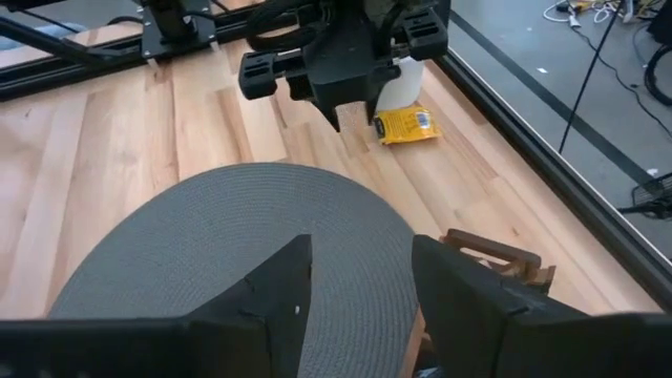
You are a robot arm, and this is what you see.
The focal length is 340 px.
Depth-wise, how much farther is pixel (379, 107) than pixel (140, 286)? I need it in cm. A rough figure will do.
Answer: 11 centimetres.
Pixel (140, 286) is how far from pixel (379, 107)? I need it in cm. A rough figure will do.
Answer: 34 centimetres.
which one closer to camera, pixel (279, 239) or pixel (179, 105)?
Answer: Pixel (279, 239).
Is pixel (100, 29) nearer the camera than pixel (655, 80), or is it the reverse?
Answer: Pixel (100, 29).
What distance separates pixel (279, 239) from pixel (602, 148)? I need it in cm. A rough figure will do.
Answer: 161 centimetres.
